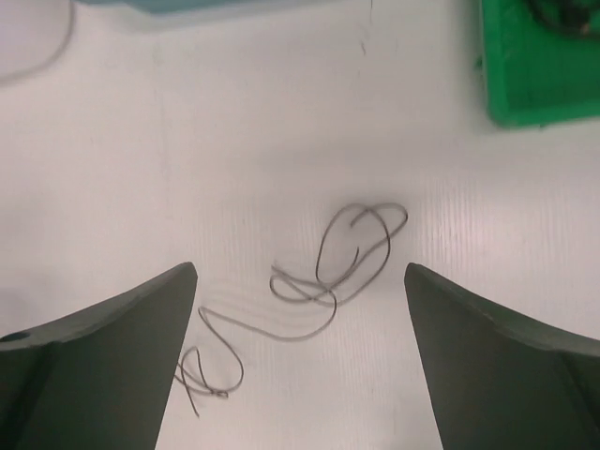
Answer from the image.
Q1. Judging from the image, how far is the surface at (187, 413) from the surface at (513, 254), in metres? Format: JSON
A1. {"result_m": 0.369}

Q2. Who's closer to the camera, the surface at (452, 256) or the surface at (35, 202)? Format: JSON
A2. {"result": "surface at (452, 256)"}

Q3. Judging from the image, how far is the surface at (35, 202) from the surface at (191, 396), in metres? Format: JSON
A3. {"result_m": 0.293}

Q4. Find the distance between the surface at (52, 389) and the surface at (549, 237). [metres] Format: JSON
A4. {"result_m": 0.357}

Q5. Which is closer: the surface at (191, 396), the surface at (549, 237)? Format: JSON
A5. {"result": "surface at (549, 237)"}

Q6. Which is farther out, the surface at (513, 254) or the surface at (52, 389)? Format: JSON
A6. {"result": "surface at (513, 254)"}

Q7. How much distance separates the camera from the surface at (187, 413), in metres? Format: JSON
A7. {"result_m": 0.400}

